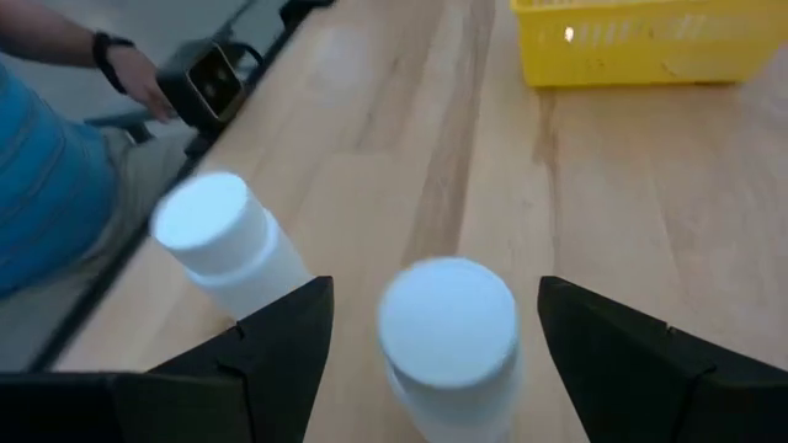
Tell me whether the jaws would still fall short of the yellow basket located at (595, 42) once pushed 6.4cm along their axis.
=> Yes
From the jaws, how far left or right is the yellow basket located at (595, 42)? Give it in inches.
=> 4.1in right
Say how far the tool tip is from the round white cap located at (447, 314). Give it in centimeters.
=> 0.9cm
